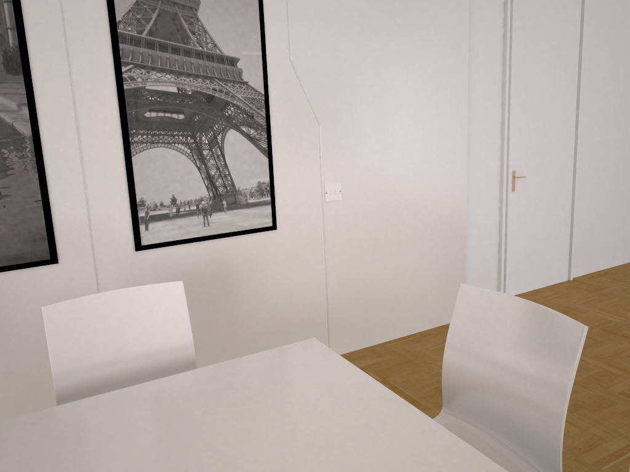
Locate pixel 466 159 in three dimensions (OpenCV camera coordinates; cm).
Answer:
(104, -45, 374)

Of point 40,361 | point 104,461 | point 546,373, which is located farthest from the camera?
point 40,361

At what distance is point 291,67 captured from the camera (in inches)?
119

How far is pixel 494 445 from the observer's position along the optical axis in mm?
1727

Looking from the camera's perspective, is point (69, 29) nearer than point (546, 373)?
No

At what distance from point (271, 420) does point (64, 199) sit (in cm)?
166

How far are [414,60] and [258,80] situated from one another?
3.54 feet

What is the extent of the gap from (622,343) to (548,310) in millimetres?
2297

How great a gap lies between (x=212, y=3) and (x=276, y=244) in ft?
4.34

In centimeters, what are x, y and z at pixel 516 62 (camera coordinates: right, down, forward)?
(149, -119, 403)

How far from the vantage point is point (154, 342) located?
1.96 meters

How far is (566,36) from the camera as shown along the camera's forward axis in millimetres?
4243

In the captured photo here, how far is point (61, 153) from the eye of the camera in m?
2.53

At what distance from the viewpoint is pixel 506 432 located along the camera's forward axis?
1.71 m

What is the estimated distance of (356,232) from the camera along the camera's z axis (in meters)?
3.40

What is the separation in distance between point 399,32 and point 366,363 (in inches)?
80.0

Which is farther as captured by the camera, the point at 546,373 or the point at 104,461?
the point at 546,373

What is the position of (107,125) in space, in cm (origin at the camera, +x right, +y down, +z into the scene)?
(-99, -48, 260)

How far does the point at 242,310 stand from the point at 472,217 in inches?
76.6

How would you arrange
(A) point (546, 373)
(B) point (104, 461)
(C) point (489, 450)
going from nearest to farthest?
(B) point (104, 461), (A) point (546, 373), (C) point (489, 450)

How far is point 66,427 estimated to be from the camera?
1.47 m

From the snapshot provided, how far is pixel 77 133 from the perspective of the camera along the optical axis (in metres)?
2.55

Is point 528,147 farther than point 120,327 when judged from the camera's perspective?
Yes
